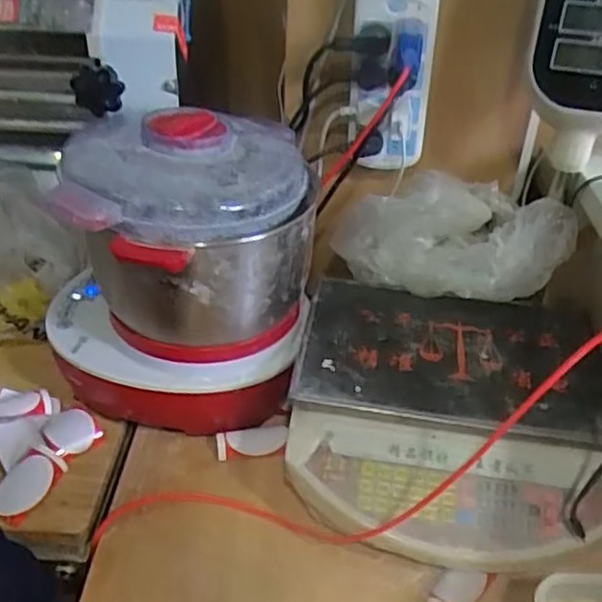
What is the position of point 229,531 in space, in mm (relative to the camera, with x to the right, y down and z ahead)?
(-71, 228, 688)

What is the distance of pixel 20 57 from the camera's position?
2.525 feet

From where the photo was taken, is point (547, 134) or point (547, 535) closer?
point (547, 535)

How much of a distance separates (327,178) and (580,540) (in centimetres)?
45.8

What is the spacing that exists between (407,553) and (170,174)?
40.6cm

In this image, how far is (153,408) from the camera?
73.5 cm

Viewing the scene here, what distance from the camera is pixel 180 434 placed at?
772 mm

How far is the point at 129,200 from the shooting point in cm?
60.3

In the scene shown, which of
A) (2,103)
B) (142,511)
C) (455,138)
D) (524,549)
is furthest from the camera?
(455,138)

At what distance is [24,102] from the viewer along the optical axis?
0.791 metres

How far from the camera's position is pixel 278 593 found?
0.638 metres

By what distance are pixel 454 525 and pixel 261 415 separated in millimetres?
248

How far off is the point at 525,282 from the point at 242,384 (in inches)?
13.08

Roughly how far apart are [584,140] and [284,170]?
33.6 cm

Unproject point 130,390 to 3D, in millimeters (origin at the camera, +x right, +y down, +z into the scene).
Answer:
(-178, 93, 725)

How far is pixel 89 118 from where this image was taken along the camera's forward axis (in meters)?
0.756

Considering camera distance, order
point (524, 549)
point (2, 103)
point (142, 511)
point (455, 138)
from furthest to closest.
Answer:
point (455, 138) > point (2, 103) > point (142, 511) > point (524, 549)

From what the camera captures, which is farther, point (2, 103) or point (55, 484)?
point (2, 103)

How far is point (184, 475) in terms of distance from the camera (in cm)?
74.5

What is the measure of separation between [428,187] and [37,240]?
50.1cm

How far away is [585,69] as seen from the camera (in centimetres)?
68.9

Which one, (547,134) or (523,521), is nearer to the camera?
(523,521)

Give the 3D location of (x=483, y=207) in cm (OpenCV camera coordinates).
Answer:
(21.7, -11.1, 82.0)
